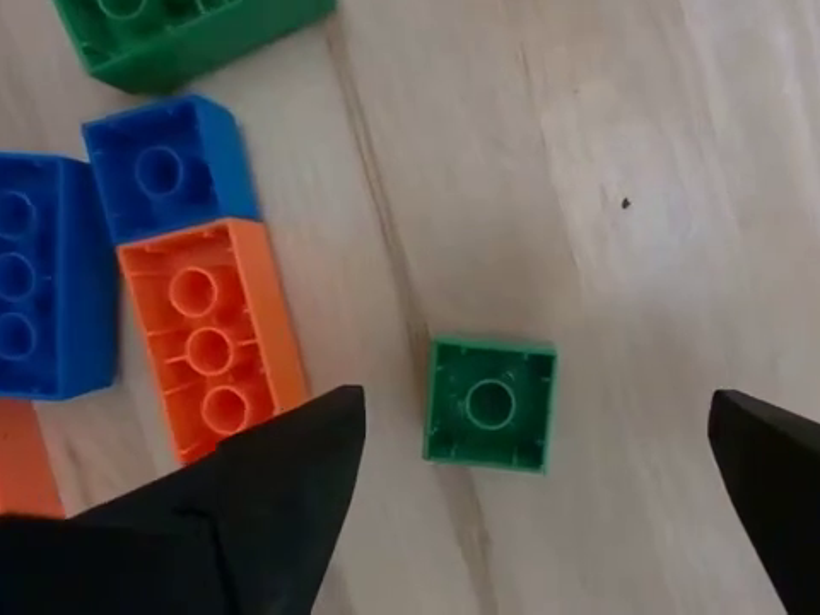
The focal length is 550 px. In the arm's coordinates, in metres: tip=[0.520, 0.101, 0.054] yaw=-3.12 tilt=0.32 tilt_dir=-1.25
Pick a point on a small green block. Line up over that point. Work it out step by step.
Small green block: pixel (489, 405)
Spot straight below the gripper: (545, 374)
Gap right in the picture ≈ -0.014 m
Gap up in the picture ≈ -0.009 m
Picture right, in the arm's axes = (cos(yaw), sin(yaw)) = (cos(-3.12), sin(-3.12)) = (-1.000, -0.022)
Picture up, in the arm's axes = (-sin(yaw), cos(yaw)) = (0.022, -1.000)
Move = gap right · picture right + gap up · picture up = -0.014 · (-1.000, -0.022) + (-0.009) · (0.022, -1.000) = (0.014, 0.009) m
New position = tip + move = (0.520, 0.101) + (0.014, 0.009) = (0.534, 0.110) m
Distance to move = √(0.014² + 0.009²) = 0.017 m
Lined up already (within 0.02 m)? 0.017 < 0.02, so yes
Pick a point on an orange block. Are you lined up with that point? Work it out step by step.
Orange block: pixel (212, 349)
Spot straight below the gripper: (545, 374)
Gap right in the picture ≈ -0.089 m
Gap up in the picture ≈ 0.006 m
Picture right, in the arm's axes = (cos(yaw), sin(yaw)) = (cos(-3.12), sin(-3.12)) = (-1.000, -0.022)
Picture up, in the arm's axes = (-sin(yaw), cos(yaw)) = (0.022, -1.000)
Move = gap right · picture right + gap up · picture up = -0.089 · (-1.000, -0.022) + 0.006 · (0.022, -1.000) = (0.089, -0.004) m
New position = tip + move = (0.520, 0.101) + (0.089, -0.004) = (0.609, 0.097) m
Distance to move = √(0.089² + (-0.004)²) = 0.089 m
Lined up (within 0.02 m)? 0.089 ≥ 0.02, so no
